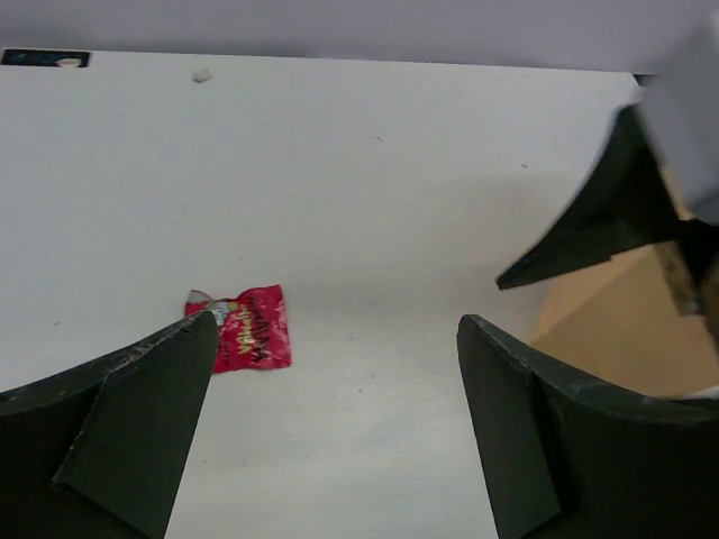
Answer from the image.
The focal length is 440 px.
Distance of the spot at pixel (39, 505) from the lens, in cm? Approx. 7.0 cm
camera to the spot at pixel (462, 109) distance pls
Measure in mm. Approx. 656 mm
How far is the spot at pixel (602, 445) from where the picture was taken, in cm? Approx. 6.3 cm
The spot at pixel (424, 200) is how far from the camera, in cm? Approx. 56.1 cm
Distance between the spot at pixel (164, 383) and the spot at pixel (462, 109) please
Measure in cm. Approx. 64.7 cm
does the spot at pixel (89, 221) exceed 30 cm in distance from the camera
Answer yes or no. Yes
